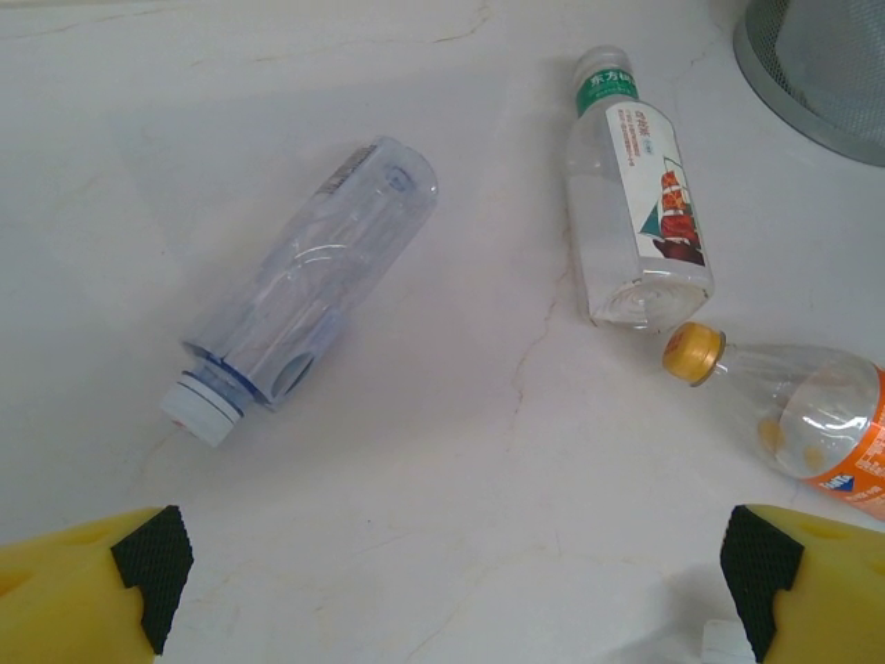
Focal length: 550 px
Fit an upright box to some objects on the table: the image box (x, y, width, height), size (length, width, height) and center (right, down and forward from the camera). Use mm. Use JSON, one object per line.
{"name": "clear plastic bottle", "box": [162, 137, 275, 308], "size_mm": [180, 45, 53], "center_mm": [-64, -22, 277]}
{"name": "clear plastic bottle", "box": [567, 46, 147, 286], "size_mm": [196, 49, 67], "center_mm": [104, -96, 332]}

